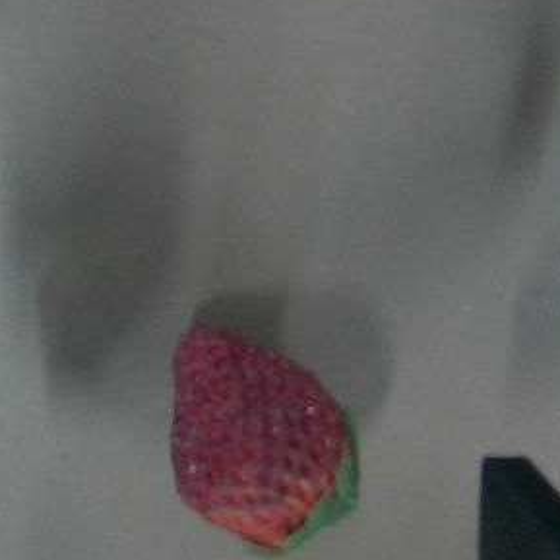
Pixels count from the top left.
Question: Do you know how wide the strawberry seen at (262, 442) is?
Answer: Somewhere near 1.2 in.

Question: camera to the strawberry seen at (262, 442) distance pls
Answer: It's 5.7 in away.

